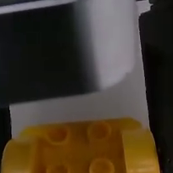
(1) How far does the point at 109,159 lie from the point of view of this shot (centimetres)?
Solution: That's 11.8 centimetres.
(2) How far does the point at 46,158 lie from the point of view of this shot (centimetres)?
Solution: That's 12.0 centimetres.
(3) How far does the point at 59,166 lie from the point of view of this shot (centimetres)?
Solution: That's 11.8 centimetres.
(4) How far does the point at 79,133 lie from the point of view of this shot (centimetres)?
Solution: That's 12.4 centimetres.
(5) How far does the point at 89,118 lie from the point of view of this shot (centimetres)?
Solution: That's 16.3 centimetres.
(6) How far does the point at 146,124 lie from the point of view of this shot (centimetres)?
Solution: That's 15.9 centimetres.
